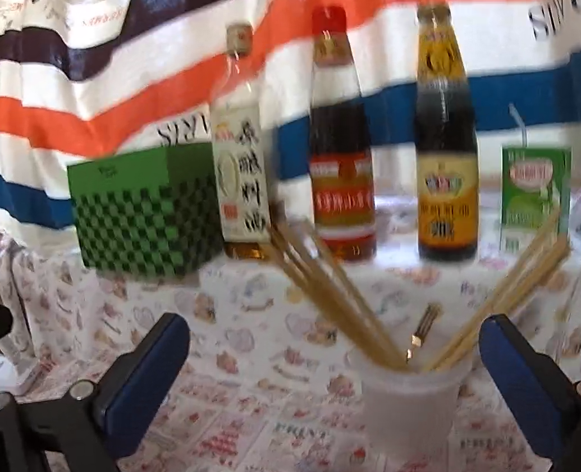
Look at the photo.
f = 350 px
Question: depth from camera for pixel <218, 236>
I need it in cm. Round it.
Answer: 39 cm or so.

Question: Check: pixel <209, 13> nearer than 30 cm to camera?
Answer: no

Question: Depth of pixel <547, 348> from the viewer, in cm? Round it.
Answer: I'd say 26 cm.

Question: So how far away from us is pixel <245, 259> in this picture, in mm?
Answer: Roughly 361 mm from the viewpoint.

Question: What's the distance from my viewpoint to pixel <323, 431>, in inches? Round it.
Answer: Depth: 11 in.

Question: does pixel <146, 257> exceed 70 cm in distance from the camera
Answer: no

